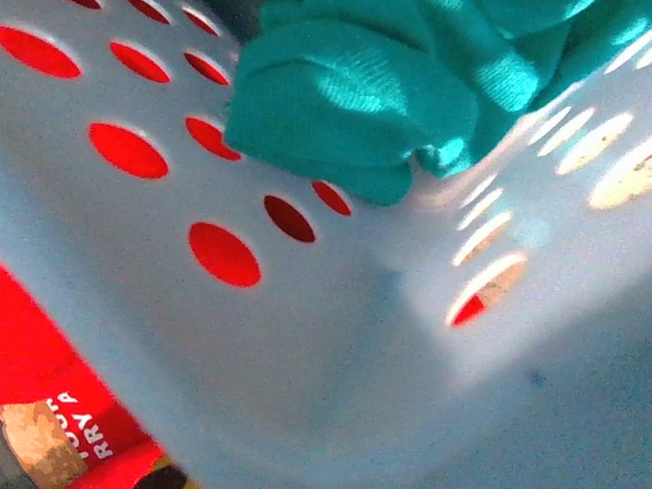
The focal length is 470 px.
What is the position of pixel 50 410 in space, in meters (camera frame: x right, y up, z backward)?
(-0.101, -0.061, -0.171)

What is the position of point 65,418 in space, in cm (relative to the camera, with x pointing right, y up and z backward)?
(-9.4, -6.3, -16.9)

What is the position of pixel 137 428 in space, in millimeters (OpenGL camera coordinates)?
(-63, -62, -157)

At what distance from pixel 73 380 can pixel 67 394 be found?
1.6 centimetres

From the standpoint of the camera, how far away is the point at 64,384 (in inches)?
6.07

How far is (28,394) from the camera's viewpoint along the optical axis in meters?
0.161

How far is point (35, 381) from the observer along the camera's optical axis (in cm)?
15.6

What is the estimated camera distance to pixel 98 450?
168mm

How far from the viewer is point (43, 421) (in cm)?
17.4

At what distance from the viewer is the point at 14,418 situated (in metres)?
0.179

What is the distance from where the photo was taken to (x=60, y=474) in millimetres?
177

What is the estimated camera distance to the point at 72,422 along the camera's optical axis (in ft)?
0.552

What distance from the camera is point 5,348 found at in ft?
0.510
